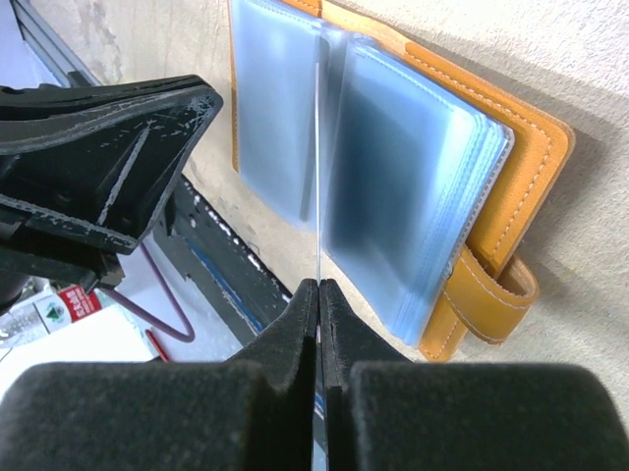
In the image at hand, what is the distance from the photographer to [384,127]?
0.14m

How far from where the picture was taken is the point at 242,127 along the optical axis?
21.2cm

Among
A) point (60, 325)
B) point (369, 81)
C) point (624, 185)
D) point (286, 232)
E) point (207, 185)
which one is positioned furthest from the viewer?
point (60, 325)

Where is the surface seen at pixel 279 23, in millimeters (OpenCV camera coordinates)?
(-13, -80, 161)

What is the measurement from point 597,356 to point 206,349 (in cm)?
41.0

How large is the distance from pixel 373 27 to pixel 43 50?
521 millimetres

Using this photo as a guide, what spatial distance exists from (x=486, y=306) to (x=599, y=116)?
56 mm

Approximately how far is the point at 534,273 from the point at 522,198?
0.114 ft

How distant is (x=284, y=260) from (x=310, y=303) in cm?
14.6

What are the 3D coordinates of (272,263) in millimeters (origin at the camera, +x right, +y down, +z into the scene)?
(-27, 18, 275)

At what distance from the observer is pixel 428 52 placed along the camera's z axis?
121 millimetres

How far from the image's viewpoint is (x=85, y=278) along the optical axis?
0.19 metres

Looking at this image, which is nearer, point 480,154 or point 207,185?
point 480,154

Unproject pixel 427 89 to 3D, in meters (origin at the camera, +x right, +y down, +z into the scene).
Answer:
(0.031, -0.040, 0.116)

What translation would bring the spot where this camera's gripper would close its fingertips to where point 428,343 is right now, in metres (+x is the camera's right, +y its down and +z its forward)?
(0.041, 0.023, 0.010)

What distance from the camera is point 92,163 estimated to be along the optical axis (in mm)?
182

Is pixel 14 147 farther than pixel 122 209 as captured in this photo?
No

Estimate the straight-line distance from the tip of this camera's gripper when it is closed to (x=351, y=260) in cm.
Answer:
3.2

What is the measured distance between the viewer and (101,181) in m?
0.19

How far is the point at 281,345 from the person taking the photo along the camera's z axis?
0.09 m

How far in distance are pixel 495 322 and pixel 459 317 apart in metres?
0.01

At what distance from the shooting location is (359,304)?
215 mm

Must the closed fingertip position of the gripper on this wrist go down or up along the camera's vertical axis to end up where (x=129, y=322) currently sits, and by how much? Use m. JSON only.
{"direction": "down", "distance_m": 0.145}

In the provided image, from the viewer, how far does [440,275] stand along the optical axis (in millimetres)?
133

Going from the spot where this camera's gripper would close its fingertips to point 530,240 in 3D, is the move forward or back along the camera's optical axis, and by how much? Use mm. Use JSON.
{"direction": "back", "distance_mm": 20}

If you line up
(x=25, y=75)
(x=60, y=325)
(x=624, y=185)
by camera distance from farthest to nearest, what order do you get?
(x=60, y=325), (x=25, y=75), (x=624, y=185)

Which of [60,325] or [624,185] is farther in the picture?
[60,325]
